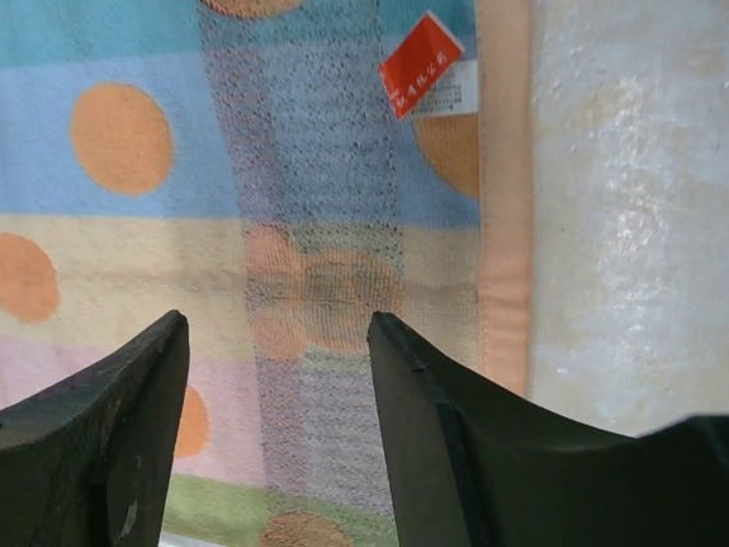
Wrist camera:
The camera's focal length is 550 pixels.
> If I wanted my jaws lined up with the cloth at (85, 144), how far would I slide sideways? Measure in cm.
left 8.0
> What is the projected distance from the fingertips to the cloth at (85, 144) along the approach direction? Measure in cm. Just the number.
9.1
